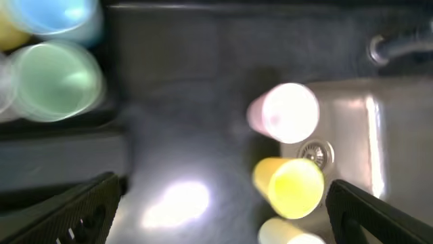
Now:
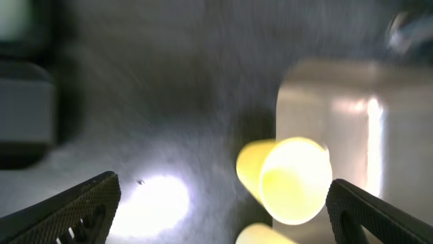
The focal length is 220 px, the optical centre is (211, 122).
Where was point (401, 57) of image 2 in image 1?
[383, 68]
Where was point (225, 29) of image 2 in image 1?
[234, 74]
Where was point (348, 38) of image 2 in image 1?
[334, 61]
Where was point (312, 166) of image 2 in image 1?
[308, 174]
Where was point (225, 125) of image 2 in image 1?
[242, 147]
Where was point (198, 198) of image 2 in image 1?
[227, 203]
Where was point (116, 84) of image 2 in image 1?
[161, 128]
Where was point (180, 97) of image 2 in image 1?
[207, 131]
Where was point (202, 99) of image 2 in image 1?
[223, 130]
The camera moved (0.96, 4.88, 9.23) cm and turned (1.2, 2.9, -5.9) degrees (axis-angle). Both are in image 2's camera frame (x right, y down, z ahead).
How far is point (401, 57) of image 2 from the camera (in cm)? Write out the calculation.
In image 1: (383, 68)
Lens distortion: small
Corrected for the turn = (383, 68) rotated by (-1.2, -2.9, 5.9) degrees = (369, 91)
Disparity in y = 91 - 57 = 34 px
Pixels from centre = 91 - 122 = -31 px
Depth = (focal length * move down - pixels from centre * move ahead) / disparity = (220 * 4.88 - (-31) * 9.23) / 34 = (1073.6 - (-286.13)) / 34 = 1359.73 / 34 = 40.0 cm
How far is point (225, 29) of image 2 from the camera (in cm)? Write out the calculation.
In image 1: (234, 74)
Lens distortion: small
Corrected for the turn = (234, 74) rotated by (-1.2, -2.9, 5.9) degrees = (227, 81)
Disparity in y = 81 - 29 = 52 px
Pixels from centre = 81 - 122 = -41 px
Depth = (focal length * move down - pixels from centre * move ahead) / disparity = (220 * 4.88 - (-41) * 9.23) / 52 = (1073.6 - (-378.43)) / 52 = 1452.03 / 52 = 27.9 cm
